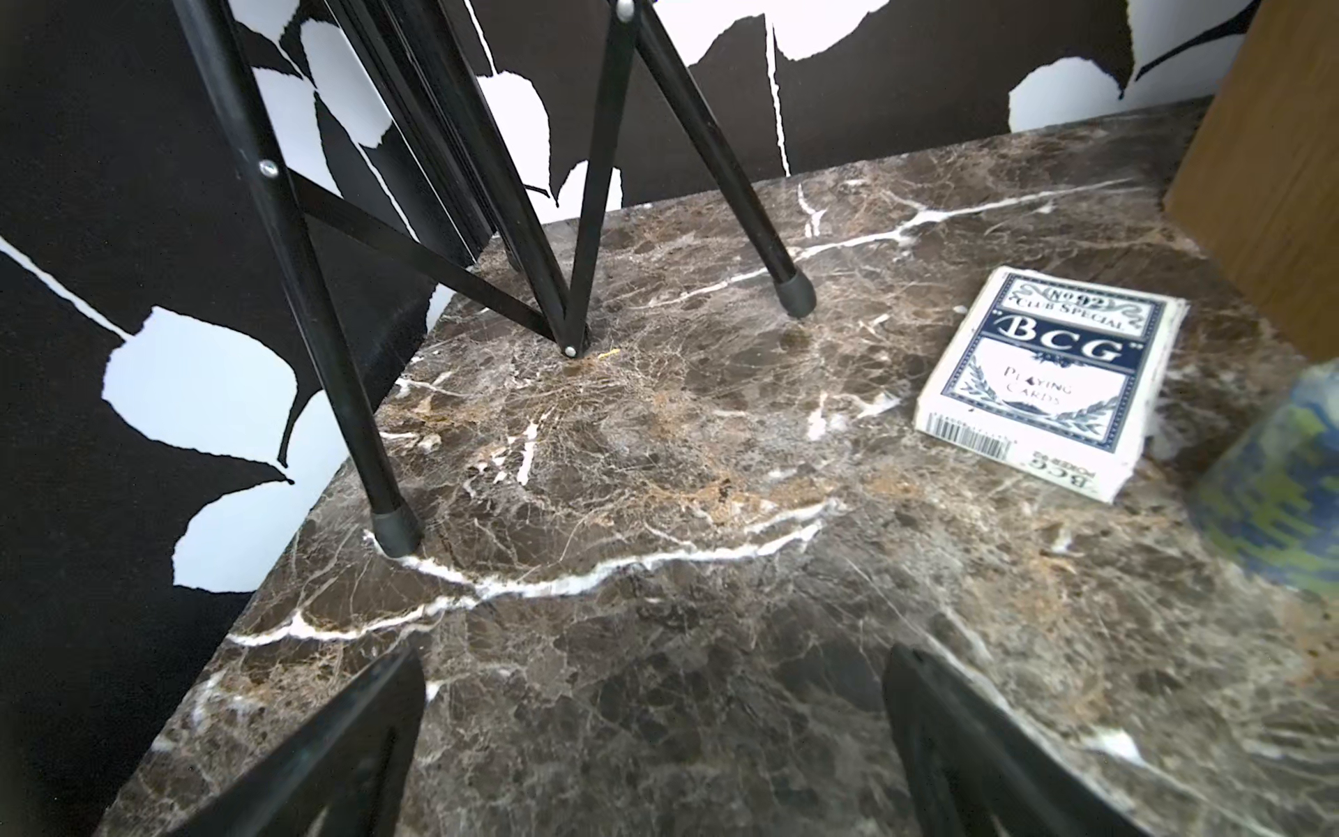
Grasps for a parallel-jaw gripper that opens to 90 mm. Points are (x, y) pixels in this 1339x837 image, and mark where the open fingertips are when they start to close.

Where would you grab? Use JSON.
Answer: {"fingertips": [[928, 346], [1184, 420]]}

